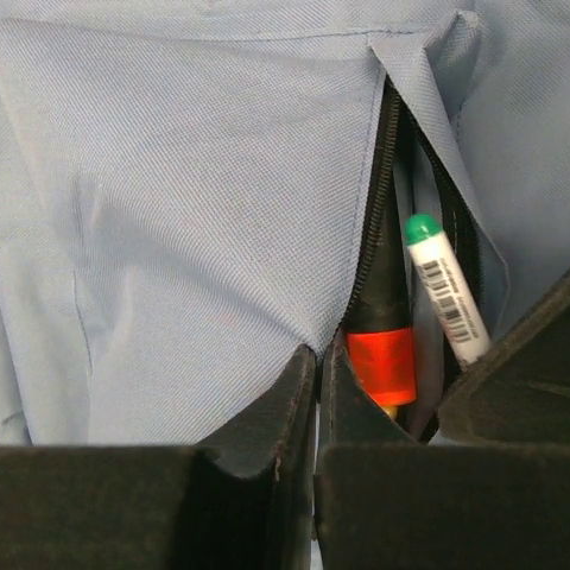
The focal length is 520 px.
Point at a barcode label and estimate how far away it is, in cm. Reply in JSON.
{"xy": [453, 320], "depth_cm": 15.4}
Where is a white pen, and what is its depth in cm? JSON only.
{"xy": [429, 246], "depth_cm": 15.0}
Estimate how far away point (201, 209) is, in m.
0.16
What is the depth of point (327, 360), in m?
0.13
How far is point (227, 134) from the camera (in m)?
0.17
